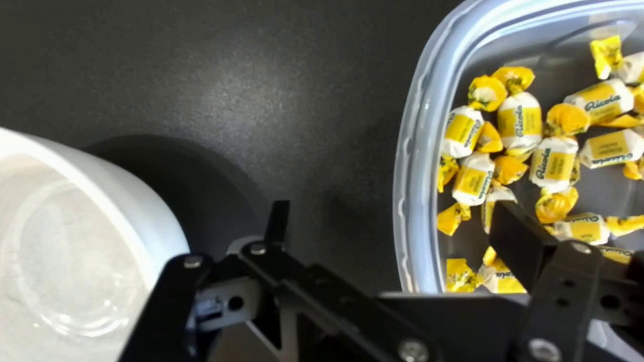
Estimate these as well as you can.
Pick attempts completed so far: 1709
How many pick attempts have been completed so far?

1709 pick attempts have been completed so far.

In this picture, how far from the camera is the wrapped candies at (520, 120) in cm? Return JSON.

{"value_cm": 18.6}

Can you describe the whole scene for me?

A clear plastic container on the right holds many candies in yellow and white wrappers. An empty-looking white round container sits on the left, and black gripper parts reach in from the bottom. Everything is on a dark surface.

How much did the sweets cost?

I can't tell their price from the photo.

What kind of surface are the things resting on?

A dark, smooth surface

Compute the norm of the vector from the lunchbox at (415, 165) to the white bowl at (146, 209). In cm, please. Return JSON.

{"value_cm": 11.6}

